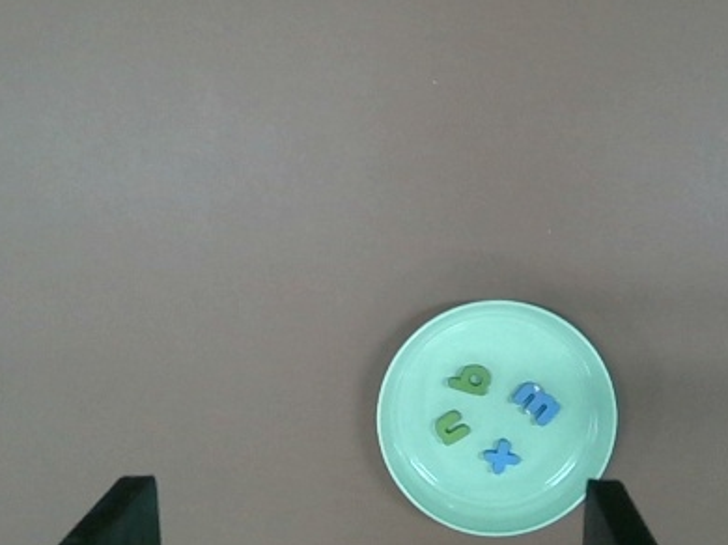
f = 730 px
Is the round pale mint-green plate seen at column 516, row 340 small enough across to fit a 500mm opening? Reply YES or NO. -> YES.
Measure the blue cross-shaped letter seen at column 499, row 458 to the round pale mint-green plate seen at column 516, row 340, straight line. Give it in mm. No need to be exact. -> 102
